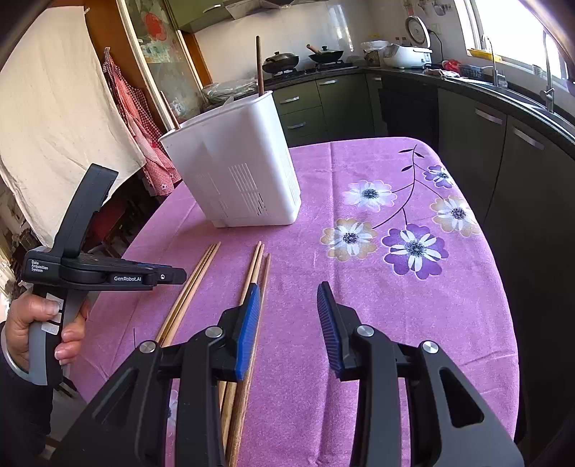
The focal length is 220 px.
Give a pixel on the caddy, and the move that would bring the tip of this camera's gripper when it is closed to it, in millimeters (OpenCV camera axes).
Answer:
(236, 171), offset (-55, -108, 104)

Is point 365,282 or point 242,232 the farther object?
point 242,232

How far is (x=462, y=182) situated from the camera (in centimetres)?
70.6

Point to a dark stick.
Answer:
(259, 65)

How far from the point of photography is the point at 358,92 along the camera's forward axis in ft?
4.523

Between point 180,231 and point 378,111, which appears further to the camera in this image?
point 378,111

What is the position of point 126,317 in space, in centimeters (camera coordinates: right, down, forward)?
(-22.8, 11.6, 24.2)

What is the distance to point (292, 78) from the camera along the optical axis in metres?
1.358

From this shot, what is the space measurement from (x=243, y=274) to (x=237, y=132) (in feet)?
0.500

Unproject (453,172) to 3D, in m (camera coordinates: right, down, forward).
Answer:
(0.756, -0.289, 0.754)

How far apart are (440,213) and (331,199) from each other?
147 millimetres

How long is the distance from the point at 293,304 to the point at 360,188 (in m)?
0.190

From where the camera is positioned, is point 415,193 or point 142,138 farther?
point 142,138

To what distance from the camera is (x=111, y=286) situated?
0.421 ft

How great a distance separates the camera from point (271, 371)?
0.158 m

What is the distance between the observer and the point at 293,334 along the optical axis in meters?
0.178

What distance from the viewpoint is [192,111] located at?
1.310 metres

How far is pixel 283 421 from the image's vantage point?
0.124 m

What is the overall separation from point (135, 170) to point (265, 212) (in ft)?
3.926
